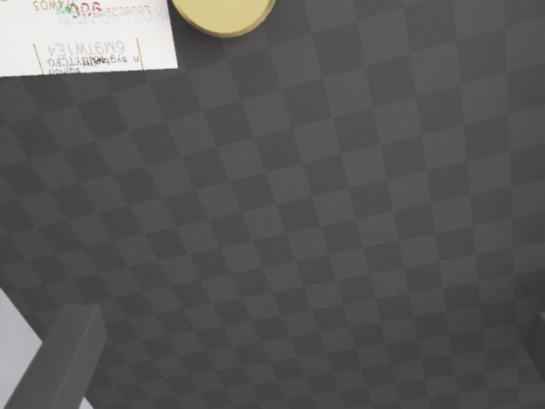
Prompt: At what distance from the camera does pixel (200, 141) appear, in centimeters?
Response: about 43.7 centimeters

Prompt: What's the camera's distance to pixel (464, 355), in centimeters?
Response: about 56.5 centimeters

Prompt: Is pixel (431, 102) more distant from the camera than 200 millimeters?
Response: yes

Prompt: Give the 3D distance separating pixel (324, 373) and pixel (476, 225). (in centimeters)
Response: about 28.2 centimeters

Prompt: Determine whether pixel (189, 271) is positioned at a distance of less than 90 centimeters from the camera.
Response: yes

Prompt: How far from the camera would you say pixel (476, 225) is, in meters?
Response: about 0.466 meters

